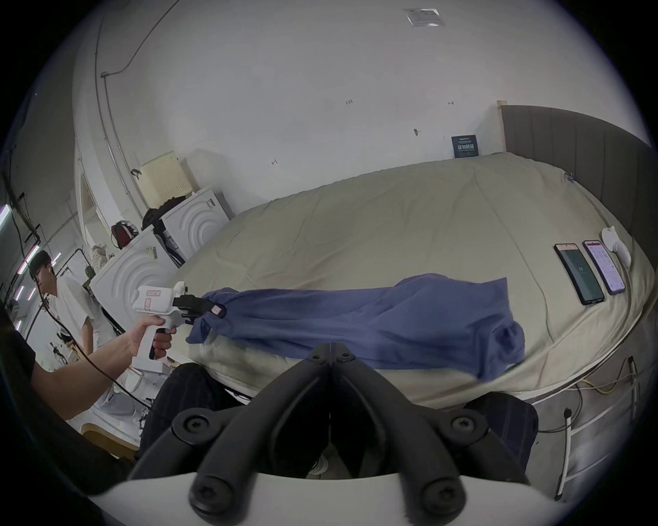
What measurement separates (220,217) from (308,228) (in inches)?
46.66

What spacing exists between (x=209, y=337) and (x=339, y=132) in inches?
49.32

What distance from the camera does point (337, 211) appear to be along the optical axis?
2.321ft

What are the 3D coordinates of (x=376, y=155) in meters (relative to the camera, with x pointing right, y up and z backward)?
(0.297, 0.680, -1.093)

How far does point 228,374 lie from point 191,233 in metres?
1.235

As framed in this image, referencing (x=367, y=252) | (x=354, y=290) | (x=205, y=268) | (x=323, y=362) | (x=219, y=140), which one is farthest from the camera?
(x=219, y=140)

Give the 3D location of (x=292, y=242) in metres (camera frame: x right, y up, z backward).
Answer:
(-0.120, 0.066, -0.618)

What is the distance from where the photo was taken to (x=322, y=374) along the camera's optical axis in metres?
0.081

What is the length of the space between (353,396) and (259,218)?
1.113 m

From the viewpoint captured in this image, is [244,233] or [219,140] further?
[219,140]

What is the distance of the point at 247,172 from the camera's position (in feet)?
4.479

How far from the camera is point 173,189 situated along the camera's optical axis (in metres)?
1.242

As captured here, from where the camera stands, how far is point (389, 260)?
394 millimetres

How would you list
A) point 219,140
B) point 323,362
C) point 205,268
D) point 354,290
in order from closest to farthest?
point 323,362 → point 354,290 → point 205,268 → point 219,140

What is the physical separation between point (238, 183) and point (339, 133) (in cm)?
93.0

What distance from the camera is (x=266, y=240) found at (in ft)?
2.379

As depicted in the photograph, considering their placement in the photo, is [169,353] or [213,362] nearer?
[213,362]

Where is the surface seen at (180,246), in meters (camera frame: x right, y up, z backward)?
(-1.031, 0.117, -1.091)

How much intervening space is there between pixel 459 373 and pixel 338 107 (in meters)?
1.338

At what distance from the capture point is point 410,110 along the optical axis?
85.3 cm

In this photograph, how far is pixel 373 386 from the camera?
66 mm

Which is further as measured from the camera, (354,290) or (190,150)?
(190,150)

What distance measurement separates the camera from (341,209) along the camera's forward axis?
710 millimetres
